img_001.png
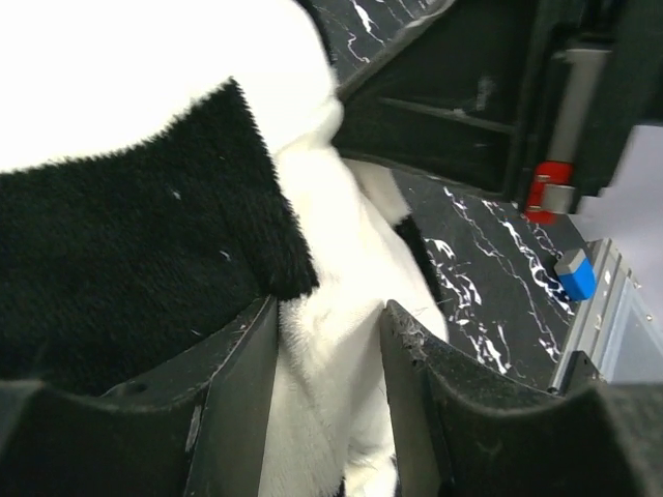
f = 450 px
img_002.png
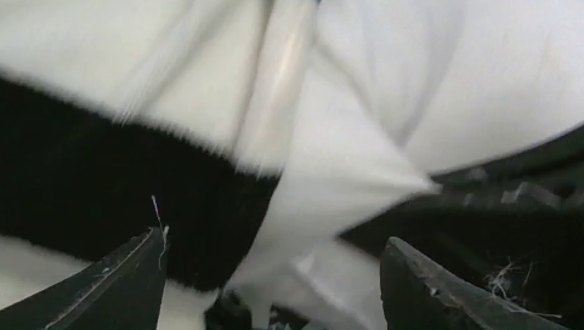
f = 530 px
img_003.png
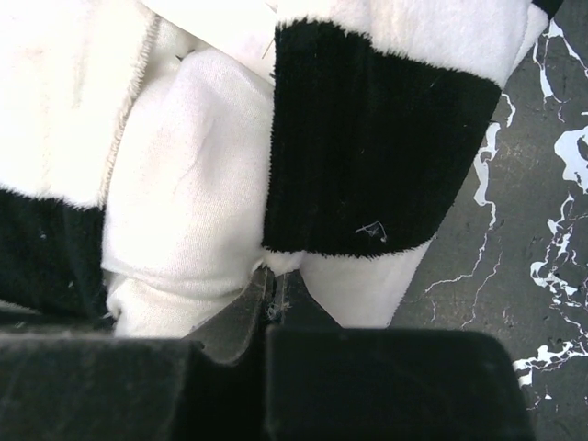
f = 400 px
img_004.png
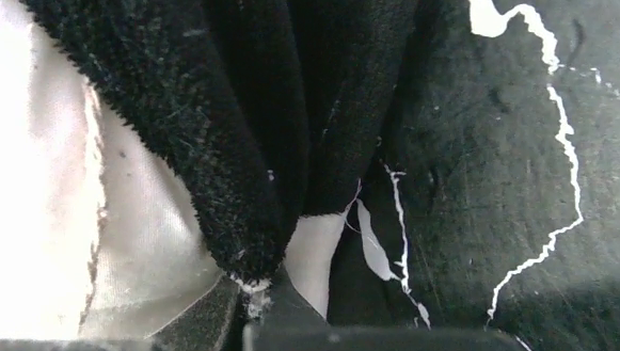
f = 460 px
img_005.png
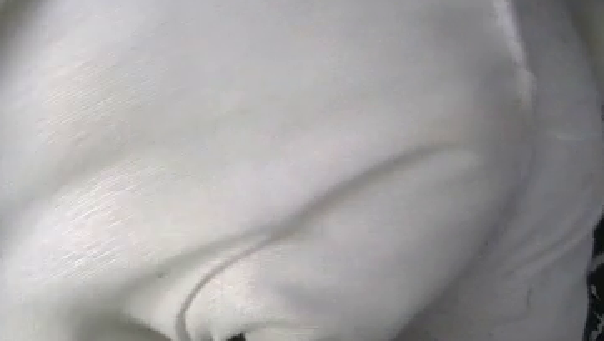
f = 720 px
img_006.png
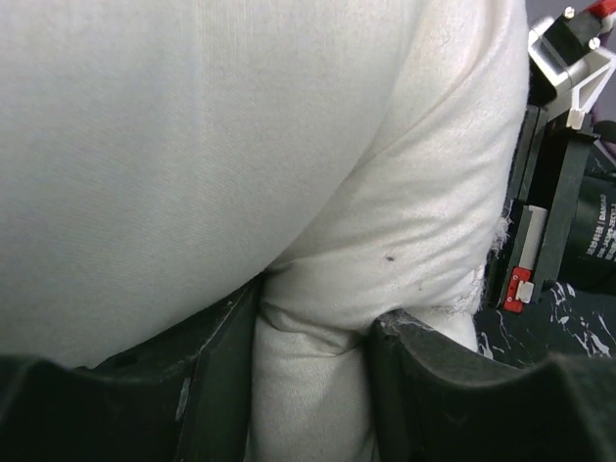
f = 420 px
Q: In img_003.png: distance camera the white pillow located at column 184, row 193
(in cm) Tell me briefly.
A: Approximately 11.6 centimetres.
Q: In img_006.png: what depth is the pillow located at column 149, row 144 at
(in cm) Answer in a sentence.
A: The camera is 7.3 centimetres from the pillow located at column 149, row 144.
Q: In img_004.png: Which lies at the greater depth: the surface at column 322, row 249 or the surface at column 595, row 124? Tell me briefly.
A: The surface at column 322, row 249.
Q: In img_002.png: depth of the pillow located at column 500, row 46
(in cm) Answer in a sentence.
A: I'd say 21.7 centimetres.
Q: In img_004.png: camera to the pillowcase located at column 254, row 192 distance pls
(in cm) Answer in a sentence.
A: The camera is 10.6 centimetres from the pillowcase located at column 254, row 192.
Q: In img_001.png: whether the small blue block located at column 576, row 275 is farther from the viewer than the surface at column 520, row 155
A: yes
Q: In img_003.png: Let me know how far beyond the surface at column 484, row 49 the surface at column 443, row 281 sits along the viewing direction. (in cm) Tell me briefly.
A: Looks like 15.1 centimetres.
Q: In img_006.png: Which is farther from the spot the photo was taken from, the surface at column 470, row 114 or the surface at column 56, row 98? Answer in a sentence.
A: I think the surface at column 470, row 114.
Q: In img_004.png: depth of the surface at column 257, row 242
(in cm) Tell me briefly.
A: Maybe 11.0 centimetres.
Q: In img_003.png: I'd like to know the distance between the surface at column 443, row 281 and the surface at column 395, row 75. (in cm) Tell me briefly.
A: Roughly 18.9 centimetres in a straight line.
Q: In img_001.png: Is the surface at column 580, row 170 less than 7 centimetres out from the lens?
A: no
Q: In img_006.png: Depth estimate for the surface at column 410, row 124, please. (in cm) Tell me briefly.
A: Depth: 9.6 centimetres.
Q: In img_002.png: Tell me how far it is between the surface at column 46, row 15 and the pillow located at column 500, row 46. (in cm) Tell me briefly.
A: Somewhere around 17.0 centimetres.
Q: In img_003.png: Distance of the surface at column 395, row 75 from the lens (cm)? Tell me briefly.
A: 11.7 centimetres, roughly.
